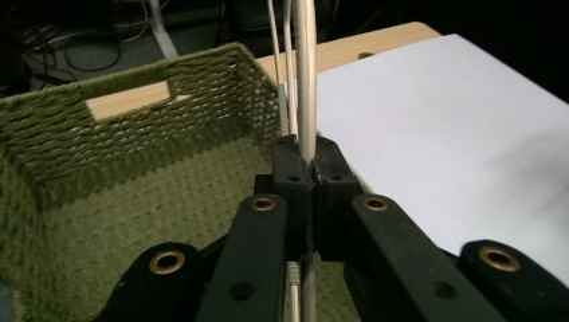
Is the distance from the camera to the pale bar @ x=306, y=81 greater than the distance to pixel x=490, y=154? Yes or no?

No

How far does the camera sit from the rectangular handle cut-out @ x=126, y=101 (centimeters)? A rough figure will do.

Roughly 42cm.

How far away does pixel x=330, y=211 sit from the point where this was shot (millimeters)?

86mm or so.

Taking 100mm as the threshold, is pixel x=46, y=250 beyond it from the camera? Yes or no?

Yes

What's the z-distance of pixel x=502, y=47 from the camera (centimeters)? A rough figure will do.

That's 94cm.

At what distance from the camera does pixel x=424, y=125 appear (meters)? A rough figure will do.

0.47m, roughly.

